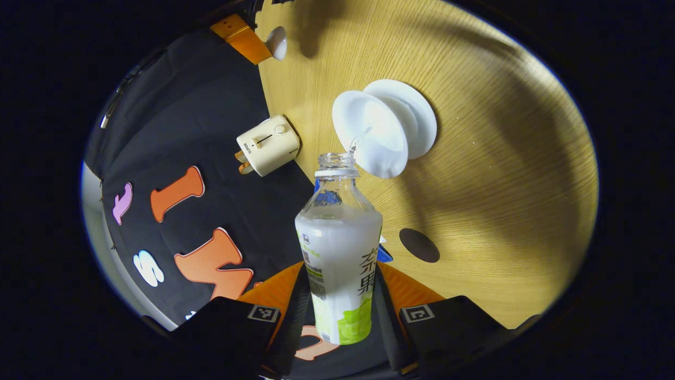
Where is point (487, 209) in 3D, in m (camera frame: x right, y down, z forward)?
(0.165, 0.023, 0.135)

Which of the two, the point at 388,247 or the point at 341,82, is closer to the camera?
the point at 341,82

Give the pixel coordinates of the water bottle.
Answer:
[339,265]

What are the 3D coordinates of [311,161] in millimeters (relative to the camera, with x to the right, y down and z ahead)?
(-81, -100, 521)

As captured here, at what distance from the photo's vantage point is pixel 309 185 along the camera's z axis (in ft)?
2.265

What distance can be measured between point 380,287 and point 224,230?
59.7cm

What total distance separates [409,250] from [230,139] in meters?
0.738

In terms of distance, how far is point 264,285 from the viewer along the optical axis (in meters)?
0.096

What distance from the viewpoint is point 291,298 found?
83 millimetres

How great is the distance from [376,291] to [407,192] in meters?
0.176

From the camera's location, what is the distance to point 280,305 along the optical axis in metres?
0.075

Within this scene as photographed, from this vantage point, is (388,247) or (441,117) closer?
(441,117)

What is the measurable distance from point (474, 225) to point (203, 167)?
767 millimetres

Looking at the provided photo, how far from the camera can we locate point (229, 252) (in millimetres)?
485

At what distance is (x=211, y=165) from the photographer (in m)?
0.517

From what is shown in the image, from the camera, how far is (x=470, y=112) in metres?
0.099

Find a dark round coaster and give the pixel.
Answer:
(420,245)

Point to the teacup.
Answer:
[371, 133]

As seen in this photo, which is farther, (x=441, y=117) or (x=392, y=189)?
(x=392, y=189)

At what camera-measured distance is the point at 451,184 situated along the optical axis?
16.7 cm
